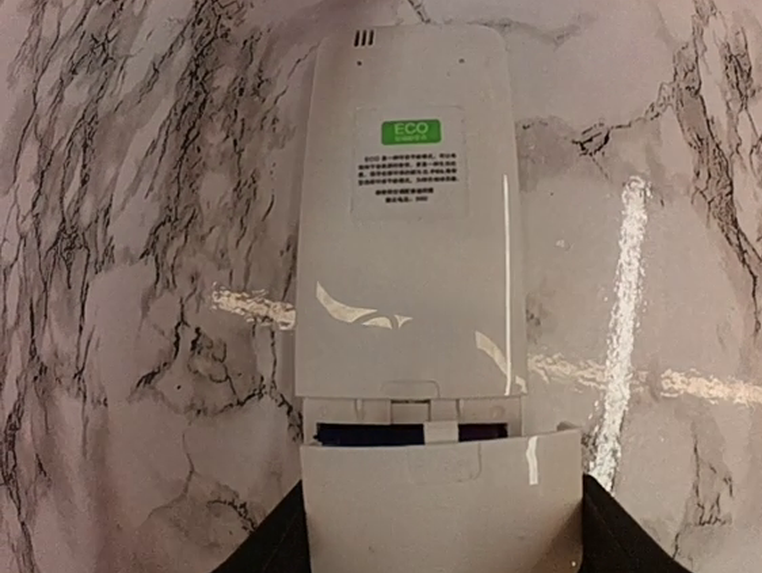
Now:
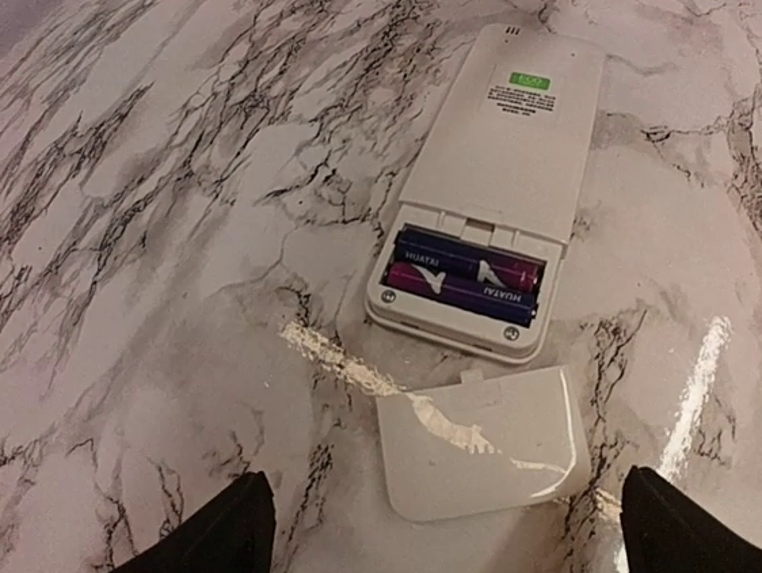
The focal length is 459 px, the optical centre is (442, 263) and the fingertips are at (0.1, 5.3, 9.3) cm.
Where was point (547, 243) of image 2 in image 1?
[501, 401]
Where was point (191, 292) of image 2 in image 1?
[123, 522]
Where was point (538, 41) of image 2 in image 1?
[406, 47]
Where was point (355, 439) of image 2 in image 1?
out of view
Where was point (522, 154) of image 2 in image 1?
[435, 275]
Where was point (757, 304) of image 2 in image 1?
[742, 343]
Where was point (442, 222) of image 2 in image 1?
[362, 410]
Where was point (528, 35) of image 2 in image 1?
[388, 38]
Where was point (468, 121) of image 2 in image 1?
[345, 240]
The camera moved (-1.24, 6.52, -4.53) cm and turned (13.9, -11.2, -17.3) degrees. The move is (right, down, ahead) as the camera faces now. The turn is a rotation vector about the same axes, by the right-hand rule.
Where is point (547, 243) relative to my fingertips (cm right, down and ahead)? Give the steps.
Same point in image 1: (501, 401)
Lens distortion: small
With the camera's turn undone = (501, 401) rotated by (-13.9, 11.2, 17.3) degrees = (537, 571)
Parallax in y = 571 - 243 = 328 px
Pixels from centre = 571 - 263 = 308 px
Depth = (focal length * move down - pixels from centre * move ahead) / parallax = (459 * 6.52 - 308 * (-4.53)) / 328 = (2992.68 - (-1395.24)) / 328 = 4387.92 / 328 = 13.4 cm
Right of the camera = (x - centre x) * depth / focal length = (547 - 442) * 13.4 / 459 = 3.1 cm
Down from the camera = (y - centre y) * depth / focal length = (243 - 263) * 13.4 / 459 = -0.6 cm
From the fingertips = (right, down, depth) - fingertips = (3.1, -0.6, 13.4) - (0.1, 5.3, 9.3) = (3.0, -5.9, 4.1) cm
Between the fingers? no
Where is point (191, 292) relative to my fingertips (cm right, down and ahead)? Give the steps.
Same point in image 1: (123, 522)
Lens distortion: too large to triangulate
Estimated depth ≈ 15.0 cm
Right of the camera ≈ -9.1 cm
Down from the camera ≈ 1.1 cm
From the fingertips = (right, down, depth) - fingertips = (-9.1, 1.1, 15.0) - (0.1, 5.3, 9.3) = (-9.2, -4.2, 5.7) cm
Between the fingers? no
